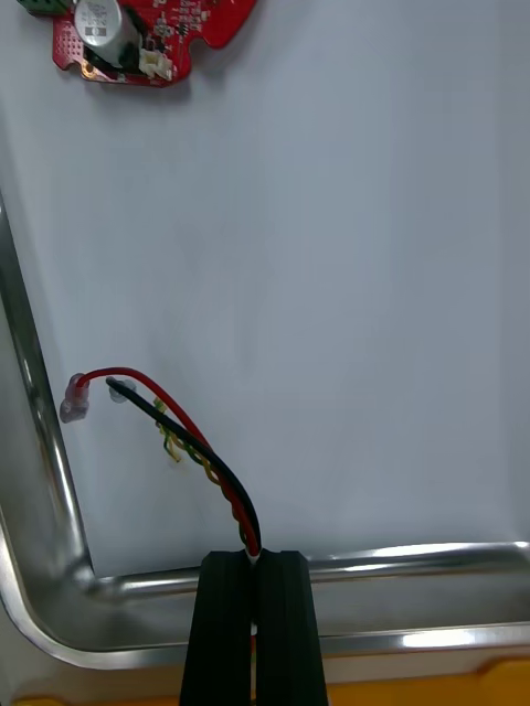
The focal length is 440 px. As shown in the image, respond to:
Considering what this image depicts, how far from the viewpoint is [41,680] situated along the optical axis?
0.225 metres

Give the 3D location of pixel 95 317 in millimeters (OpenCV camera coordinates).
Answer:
(-66, -15, 179)

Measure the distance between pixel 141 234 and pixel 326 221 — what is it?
0.071 meters

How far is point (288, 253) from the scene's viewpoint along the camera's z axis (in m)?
0.167

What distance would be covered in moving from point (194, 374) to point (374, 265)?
84 mm

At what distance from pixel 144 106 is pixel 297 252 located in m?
0.078

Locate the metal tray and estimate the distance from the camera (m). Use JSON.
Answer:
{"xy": [43, 441], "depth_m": 0.188}

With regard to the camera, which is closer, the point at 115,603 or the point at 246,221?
the point at 246,221

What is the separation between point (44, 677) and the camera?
22.4cm

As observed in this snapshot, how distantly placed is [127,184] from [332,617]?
0.191m

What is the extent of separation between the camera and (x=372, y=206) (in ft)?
0.530

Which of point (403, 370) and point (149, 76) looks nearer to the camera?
point (149, 76)

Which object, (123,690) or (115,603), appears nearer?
(115,603)

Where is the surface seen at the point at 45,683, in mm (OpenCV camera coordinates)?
(-110, 173, 225)

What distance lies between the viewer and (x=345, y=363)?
17.6 centimetres

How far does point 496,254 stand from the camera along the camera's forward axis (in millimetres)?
163

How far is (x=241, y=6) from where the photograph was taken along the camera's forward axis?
13.7cm

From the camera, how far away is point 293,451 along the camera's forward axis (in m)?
0.186
